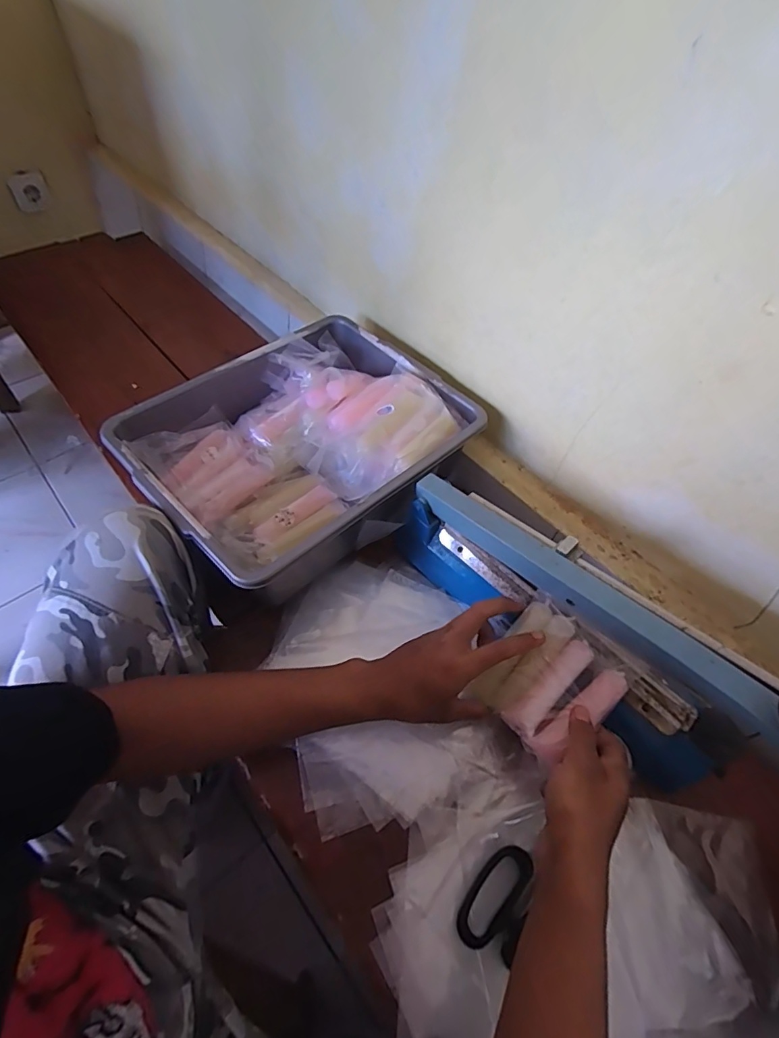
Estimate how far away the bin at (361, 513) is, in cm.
64.3
